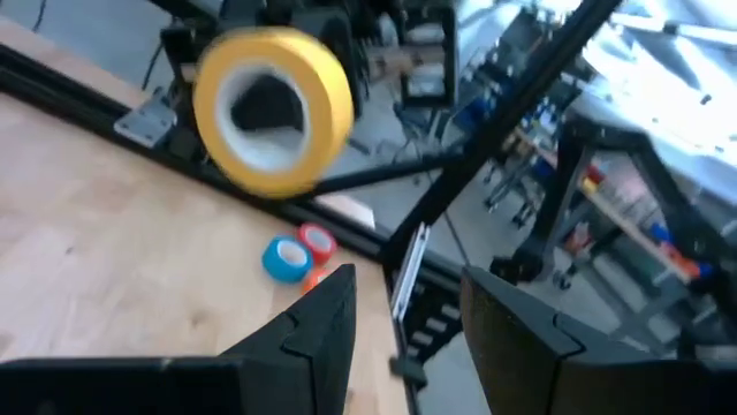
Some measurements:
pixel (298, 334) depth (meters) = 0.06
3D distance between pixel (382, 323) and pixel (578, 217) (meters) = 3.76
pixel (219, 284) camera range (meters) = 0.42
